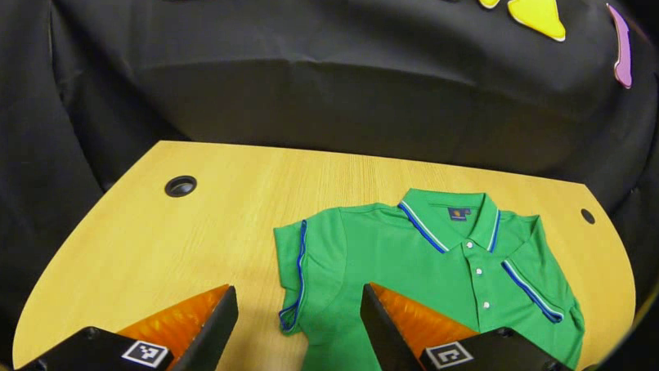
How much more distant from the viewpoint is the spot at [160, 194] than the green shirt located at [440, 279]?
80 millimeters

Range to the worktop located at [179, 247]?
272 millimeters

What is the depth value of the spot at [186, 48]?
334 millimeters

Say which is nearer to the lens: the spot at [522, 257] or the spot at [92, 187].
The spot at [522, 257]

